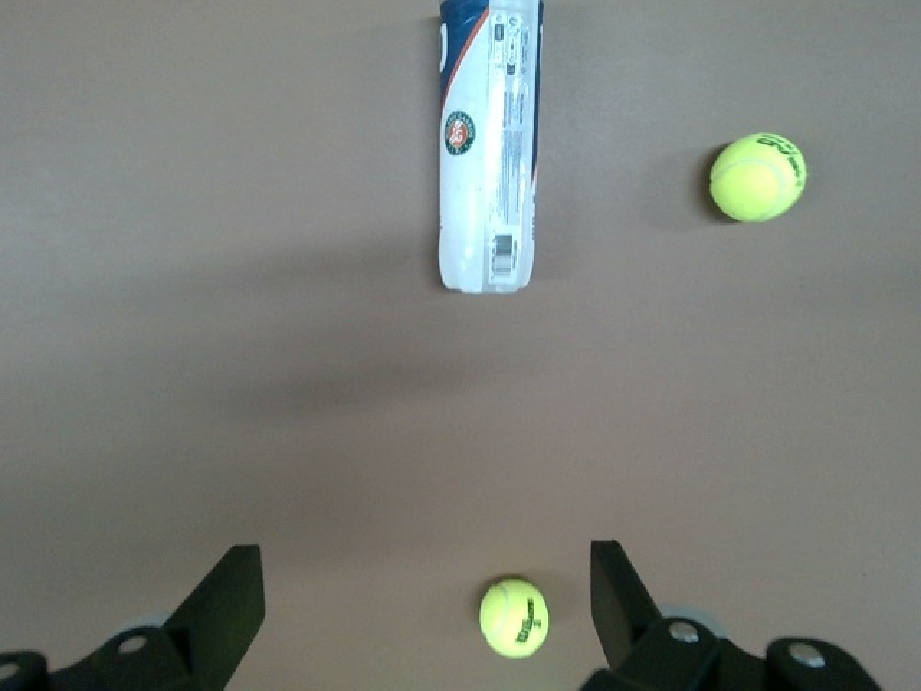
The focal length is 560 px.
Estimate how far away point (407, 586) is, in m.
0.578
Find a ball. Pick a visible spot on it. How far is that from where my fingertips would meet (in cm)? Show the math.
Where the fingertips would meet: pixel (427, 550), depth ≈ 16.4 cm
Ball: pixel (759, 173), depth ≈ 40.7 cm
Ahead = object depth - fingertip depth = 40.7 - 16.4 = 24.3 cm
Right of the fingertips ≈ 22.8 cm
Down from the fingertips ≈ -18.8 cm
Distance = √(ahead² + right² + down²) = √(24.3² + 22.8² + (-18.8)²) = 38.3 cm
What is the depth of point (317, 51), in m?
0.431
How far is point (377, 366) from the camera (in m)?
0.507
